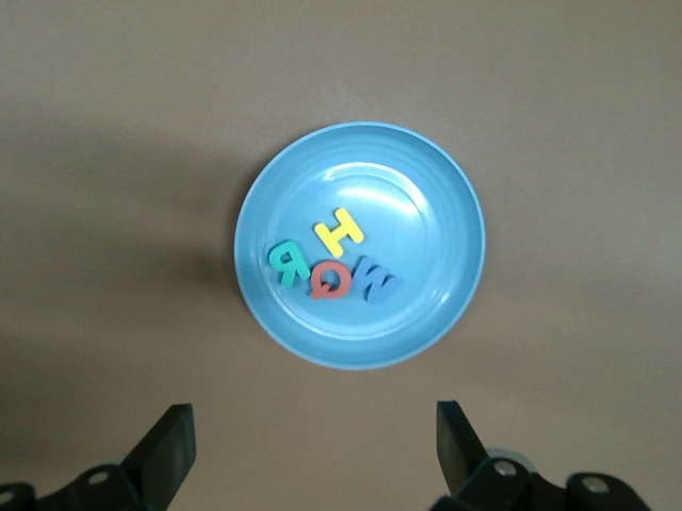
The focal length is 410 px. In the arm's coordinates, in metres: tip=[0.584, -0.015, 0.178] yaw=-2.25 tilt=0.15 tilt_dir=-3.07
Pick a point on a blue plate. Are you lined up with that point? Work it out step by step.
Blue plate: at (375, 181)
Where the gripper would land: (305, 281)
Gap right in the picture ≈ 0.058 m
Gap up in the picture ≈ 0.081 m
Picture right, in the arm's axes = (cos(yaw), sin(yaw)) = (cos(-2.25), sin(-2.25)) = (-0.628, -0.778)
Picture up, in the arm's axes = (-sin(yaw), cos(yaw)) = (0.778, -0.628)
Move = gap right * picture right + gap up * picture up = 0.058 * (-0.628, -0.778) + 0.081 * (0.778, -0.628) = (0.027, -0.096) m
Goal = tip + move = (0.584, -0.015) + (0.027, -0.096) = (0.611, -0.111) m
Distance to move = sqrt(0.027^2 + (-0.096)^2) = 0.100 m
Lined up (within 0.02 m)? 0.100 >= 0.02, so no
